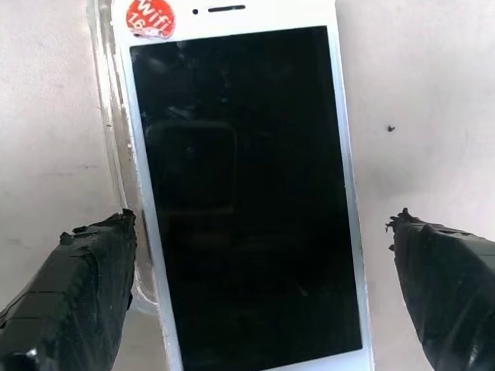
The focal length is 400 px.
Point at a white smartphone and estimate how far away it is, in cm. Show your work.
Pixel: (245, 202)
Opposite edges: (142, 208), (353, 184)
Size in pixels = sqrt((353 - 142)^2 + (208 - 184)^2) = 212 px
Actual size ≈ 5.5 cm
Distance = focal length * actual size / size in pixels = 400 * 5.5 / 212 = 10.4 cm
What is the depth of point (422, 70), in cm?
12.1
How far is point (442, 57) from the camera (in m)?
0.122
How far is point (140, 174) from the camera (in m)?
0.096
